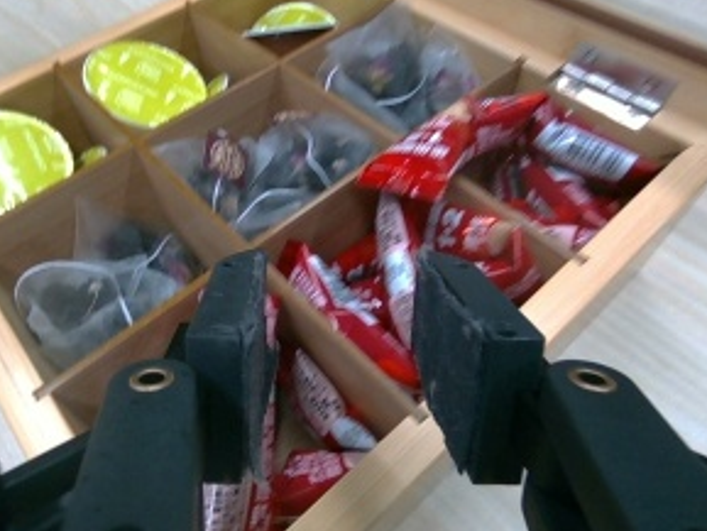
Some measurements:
**What's the difference between how far the surface at 236,204 is and how far the surface at 245,505 is from the camera in inches? Roughly is fine. Return JSON.**
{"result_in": 2}

**how far is the surface at 245,505 from the red packets at 353,319 in real life
(in inches) Roughly is fine. Return JSON.**
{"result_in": 2}

**The red packets at 353,319 vs the surface at 84,25, which is nearer the lens? Return JSON.**
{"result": "red packets at 353,319"}

**how far past the surface at 67,294 is the surface at 23,184, depth-wise
(in inches) Roughly is fine. Return JSON.**
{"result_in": 1}

**The surface at 507,527 — depth in inches? Roughly is fine. Return JSON.**
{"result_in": 7}

**Determine the distance from the surface at 84,25 to the surface at 236,204. (in inches) Roughly is fine. Return JSON.**
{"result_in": 11}

**How far off is the surface at 622,160 from whoever took this picture in inches? Roughly is fine. Return JSON.**
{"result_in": 8}

